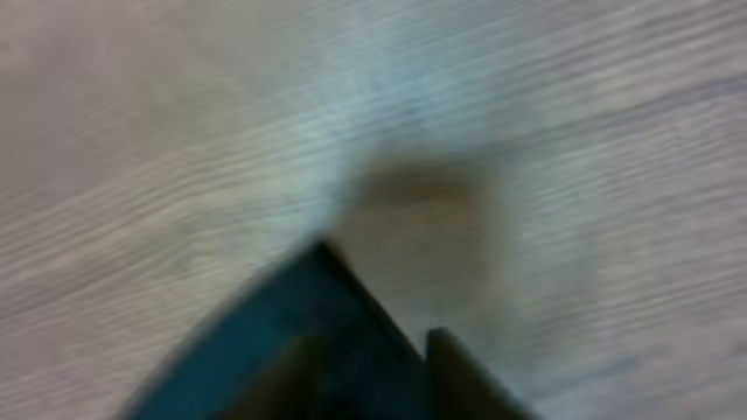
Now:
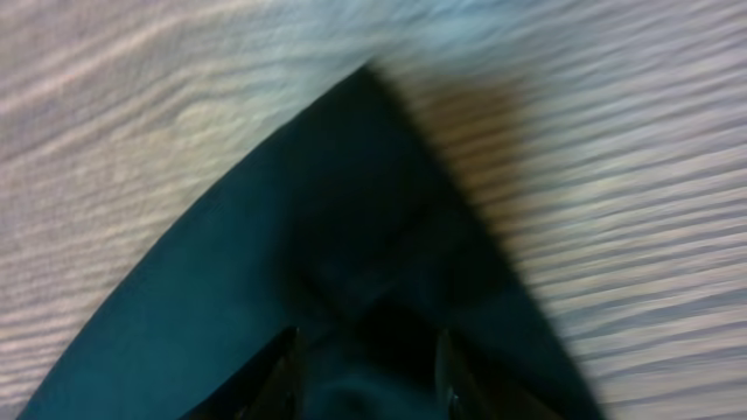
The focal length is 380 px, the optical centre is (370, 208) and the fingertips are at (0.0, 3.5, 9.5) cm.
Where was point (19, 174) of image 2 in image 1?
[67, 306]
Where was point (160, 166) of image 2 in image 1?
[173, 298]
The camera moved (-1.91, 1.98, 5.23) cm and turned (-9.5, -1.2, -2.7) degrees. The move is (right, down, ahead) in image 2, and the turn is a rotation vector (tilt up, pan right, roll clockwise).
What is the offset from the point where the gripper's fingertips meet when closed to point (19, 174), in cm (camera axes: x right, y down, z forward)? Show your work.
Same point in image 1: (67, 306)
Lens distortion: small
Corrected for the turn = (67, 306) rotated by (9.5, 1.2, 2.7) degrees = (84, 227)
Shift in x = 84 - 19 = 65 px
Pixels from centre = 84 - 370 = -286 px
Depth = (focal length * move right - pixels from centre * move ahead) / shift = (380 * (-1.91) - (-286) * 5.23) / 65 = (-725.8 - (-1495.78)) / 65 = 769.98 / 65 = 11.8 cm
Right of the camera = (x - centre x) * depth / focal length = (19 - 370) * 11.8 / 380 = -10.9 cm
Down from the camera = (y - centre y) * depth / focal length = (174 - 208) * 11.8 / 380 = -1.1 cm
Offset = (right, down, depth) - fingertips = (-10.9, -1.1, 11.8) - (0.0, 3.5, 9.5) = (-10.9, -4.6, 2.3) cm
Between the fingers? no
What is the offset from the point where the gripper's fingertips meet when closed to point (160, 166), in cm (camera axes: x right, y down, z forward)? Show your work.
Same point in image 1: (173, 298)
Lens distortion: small
Corrected for the turn = (173, 298) rotated by (9.5, 1.2, 2.7) degrees = (185, 224)
Shift in y = 224 - 166 = 58 px
Pixels from centre = 224 - 208 = 16 px
Depth = (focal length * move down - pixels from centre * move ahead) / shift = (380 * 1.98 - 16 * 5.23) / 58 = (752.4 - 83.68) / 58 = 668.72 / 58 = 11.5 cm
Right of the camera = (x - centre x) * depth / focal length = (160 - 370) * 11.5 / 380 = -6.4 cm
Down from the camera = (y - centre y) * depth / focal length = (166 - 208) * 11.5 / 380 = -1.3 cm
Offset = (right, down, depth) - fingertips = (-6.4, -1.3, 11.5) - (0.0, 3.5, 9.5) = (-6.4, -4.8, 2.0) cm
Between the fingers? no
